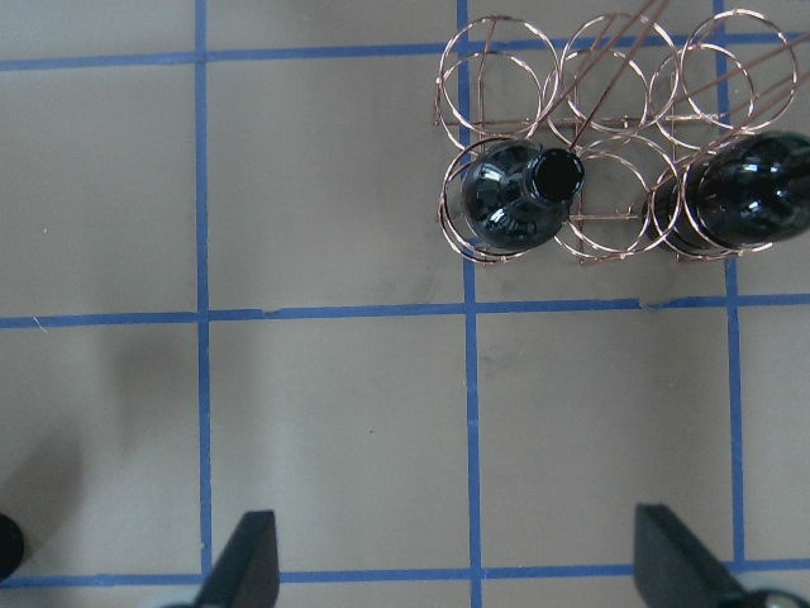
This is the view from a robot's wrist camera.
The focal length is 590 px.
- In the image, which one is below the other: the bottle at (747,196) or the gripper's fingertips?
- the gripper's fingertips
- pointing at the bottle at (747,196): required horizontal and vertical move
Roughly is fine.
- 20 centimetres to the right; 10 centimetres up
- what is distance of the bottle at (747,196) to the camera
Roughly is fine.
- roughly 37 centimetres
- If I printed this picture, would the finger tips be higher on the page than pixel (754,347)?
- no
